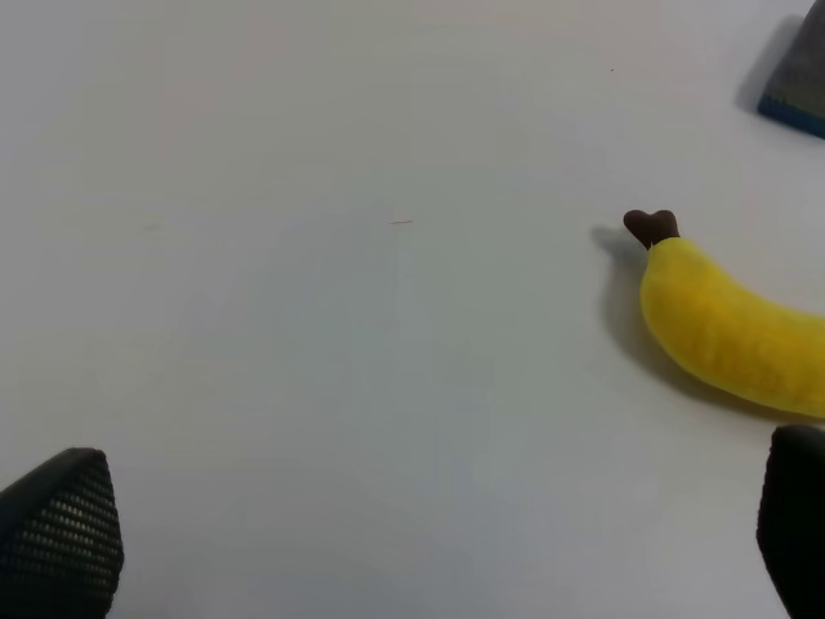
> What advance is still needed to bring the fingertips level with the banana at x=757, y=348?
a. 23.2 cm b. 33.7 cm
a. 23.2 cm
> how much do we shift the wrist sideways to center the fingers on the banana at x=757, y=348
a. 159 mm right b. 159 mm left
a. 159 mm right
